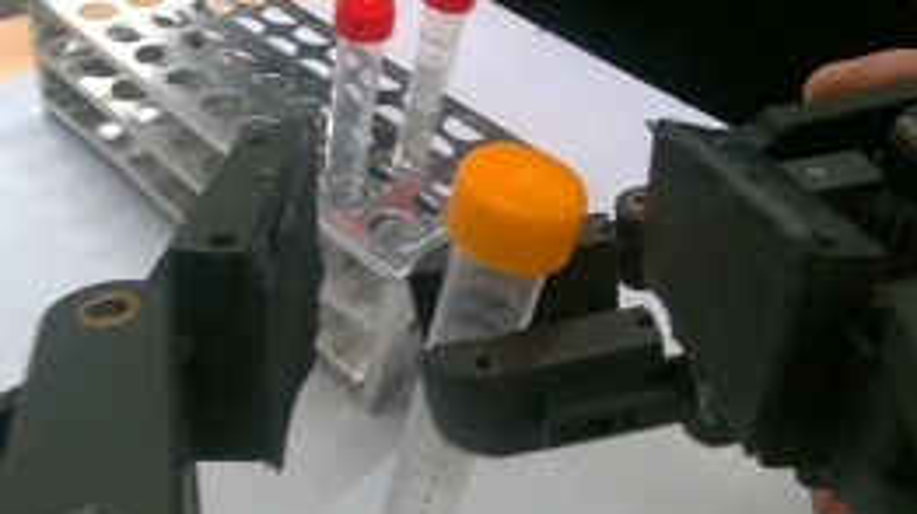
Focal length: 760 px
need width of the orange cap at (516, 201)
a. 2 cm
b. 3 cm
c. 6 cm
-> a
